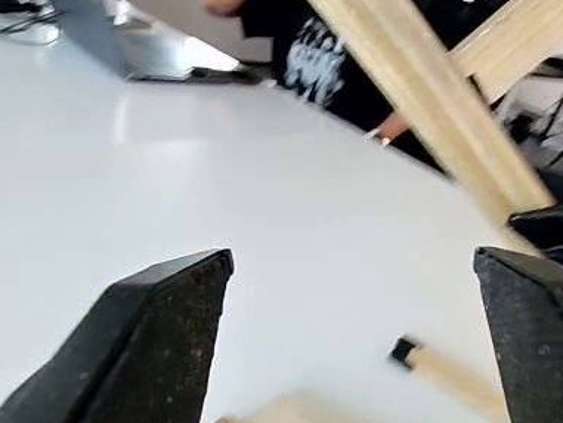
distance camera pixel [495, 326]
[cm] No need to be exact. The camera is separated from pixel [495, 326] by 9 cm.
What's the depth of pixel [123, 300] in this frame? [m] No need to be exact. Seen from the camera, pixel [123, 300] lies at a depth of 0.07 m.
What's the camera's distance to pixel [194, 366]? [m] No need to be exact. From where the picture was taken, pixel [194, 366] is about 0.08 m away.
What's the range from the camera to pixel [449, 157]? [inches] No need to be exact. Pixel [449, 157] is at a depth of 8 in.
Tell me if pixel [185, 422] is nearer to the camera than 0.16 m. yes
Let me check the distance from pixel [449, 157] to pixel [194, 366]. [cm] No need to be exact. The direct distance between pixel [449, 157] and pixel [194, 366] works out to 16 cm.
